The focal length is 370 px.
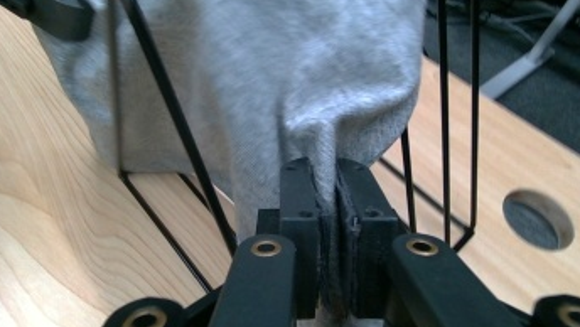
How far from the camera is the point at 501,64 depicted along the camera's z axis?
1.403 m

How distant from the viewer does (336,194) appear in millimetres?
95

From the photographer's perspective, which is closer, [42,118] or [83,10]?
[83,10]

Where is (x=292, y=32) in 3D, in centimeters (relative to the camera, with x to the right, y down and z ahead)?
(0.1, -4.9, 13.7)

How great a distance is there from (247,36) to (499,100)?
4.564 feet

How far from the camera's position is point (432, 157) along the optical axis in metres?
0.291

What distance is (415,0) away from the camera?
126 mm

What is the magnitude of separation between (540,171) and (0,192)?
397mm

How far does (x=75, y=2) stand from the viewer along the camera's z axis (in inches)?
5.50

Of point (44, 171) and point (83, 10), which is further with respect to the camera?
point (44, 171)

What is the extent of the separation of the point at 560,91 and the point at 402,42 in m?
1.570

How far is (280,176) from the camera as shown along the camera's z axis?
3.70 inches

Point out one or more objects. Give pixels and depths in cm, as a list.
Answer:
- cloth (272, 54): 13.8 cm

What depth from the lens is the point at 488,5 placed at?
1.620m

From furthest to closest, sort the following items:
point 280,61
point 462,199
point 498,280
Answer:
1. point 462,199
2. point 498,280
3. point 280,61

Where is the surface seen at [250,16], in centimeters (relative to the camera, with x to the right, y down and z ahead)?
(-1.5, -5.6, 13.8)

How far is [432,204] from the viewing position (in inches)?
10.44

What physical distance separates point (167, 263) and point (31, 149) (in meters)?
0.141
